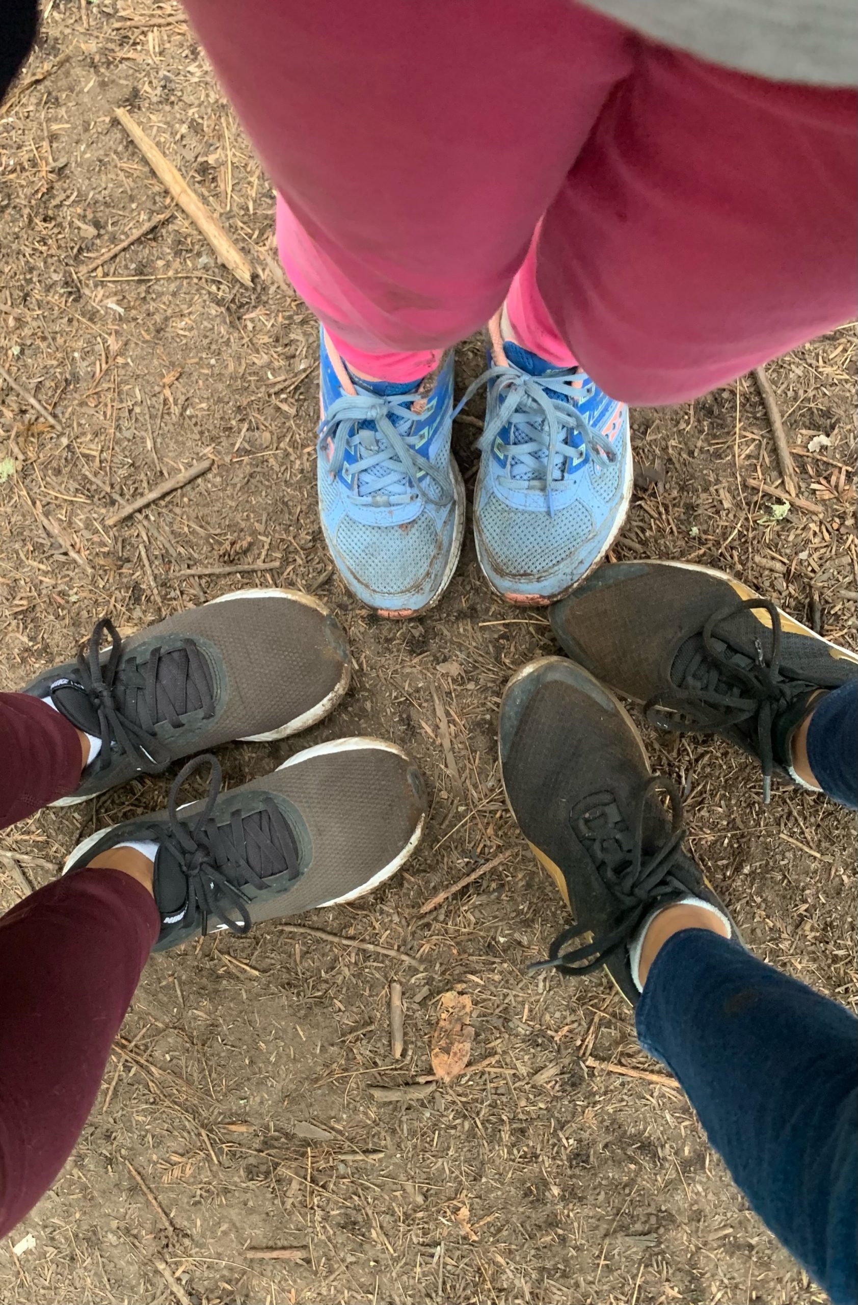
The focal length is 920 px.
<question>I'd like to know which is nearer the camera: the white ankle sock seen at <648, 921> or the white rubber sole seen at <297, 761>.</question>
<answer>white ankle sock</answer>
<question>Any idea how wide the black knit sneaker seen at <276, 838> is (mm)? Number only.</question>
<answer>99</answer>
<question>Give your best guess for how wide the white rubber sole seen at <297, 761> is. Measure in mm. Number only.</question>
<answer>116</answer>
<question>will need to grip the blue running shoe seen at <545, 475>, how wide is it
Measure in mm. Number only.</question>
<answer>103</answer>
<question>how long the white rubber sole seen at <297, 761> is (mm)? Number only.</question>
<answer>258</answer>
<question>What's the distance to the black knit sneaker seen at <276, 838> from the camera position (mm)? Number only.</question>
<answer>654</answer>
